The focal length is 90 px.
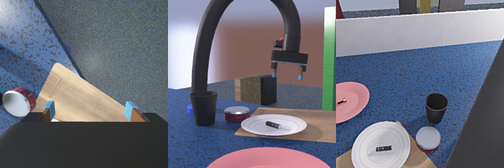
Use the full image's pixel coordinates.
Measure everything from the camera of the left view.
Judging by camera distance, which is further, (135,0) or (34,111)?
(135,0)

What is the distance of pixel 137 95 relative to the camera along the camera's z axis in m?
1.019

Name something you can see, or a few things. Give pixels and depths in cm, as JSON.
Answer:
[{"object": "hex key", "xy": [55, 84], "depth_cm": 25.2}, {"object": "can", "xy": [19, 101], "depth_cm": 24.9}]

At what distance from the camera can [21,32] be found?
22.2 cm

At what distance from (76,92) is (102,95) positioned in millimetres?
72

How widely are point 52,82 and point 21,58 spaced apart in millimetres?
104

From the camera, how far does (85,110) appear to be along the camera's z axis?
0.887 ft

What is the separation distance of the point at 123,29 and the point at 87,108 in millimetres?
877

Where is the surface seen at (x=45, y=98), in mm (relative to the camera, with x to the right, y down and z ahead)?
(-117, 44, 276)

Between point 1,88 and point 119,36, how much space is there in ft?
3.091

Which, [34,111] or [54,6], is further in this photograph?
[54,6]

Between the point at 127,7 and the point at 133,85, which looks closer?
the point at 127,7

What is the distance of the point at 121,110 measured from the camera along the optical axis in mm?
253

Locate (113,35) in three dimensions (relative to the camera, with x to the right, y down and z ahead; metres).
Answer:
(0.277, -0.456, 0.860)

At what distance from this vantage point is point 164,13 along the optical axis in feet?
2.483

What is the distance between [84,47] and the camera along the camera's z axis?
0.929 meters

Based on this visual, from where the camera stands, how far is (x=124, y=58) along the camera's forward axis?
2.986 feet

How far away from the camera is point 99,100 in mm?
252
